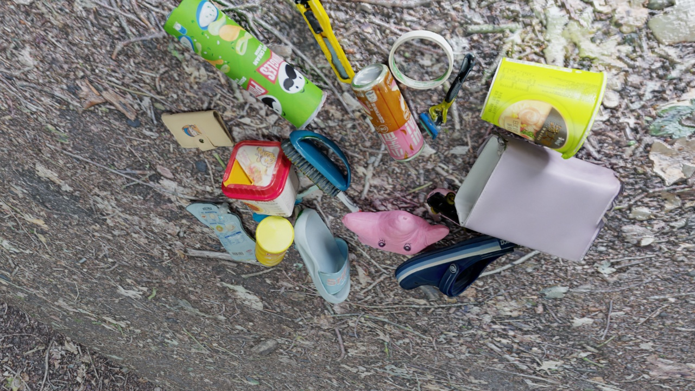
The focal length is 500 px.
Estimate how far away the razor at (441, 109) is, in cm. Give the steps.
Edges: (473, 53), (425, 129)
Physical span across the view ≈ 12.5 cm
Span in pixels = √((473 - 425)² + (129 - 53)²) = 90 px
Depth = focal length · physical span / span in pixels = 500 · 12.5 / 90 = 69.4 cm
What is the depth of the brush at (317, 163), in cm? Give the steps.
Edges: (291, 131), (349, 185)
Physical span across the view ≈ 13.5 cm
Span in pixels = √((349 - 291)² + (185 - 131)²) = 79 px
Depth = focal length · physical span / span in pixels = 500 · 13.5 / 79 = 85.4 cm
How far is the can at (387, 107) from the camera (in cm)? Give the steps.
Edges: (364, 67), (414, 157)
Physical span across the view ≈ 15.0 cm
Span in pixels = √((414 - 364)² + (157 - 67)²) = 103 px
Depth = focal length · physical span / span in pixels = 500 · 15.0 / 103 = 72.8 cm
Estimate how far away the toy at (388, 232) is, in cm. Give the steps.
Edges: (342, 219), (441, 239)
Physical span across the view ≈ 18.7 cm
Span in pixels = √((441 - 342)² + (239 - 219)²) = 101 px
Depth = focal length · physical span / span in pixels = 500 · 18.7 / 101 = 92.6 cm
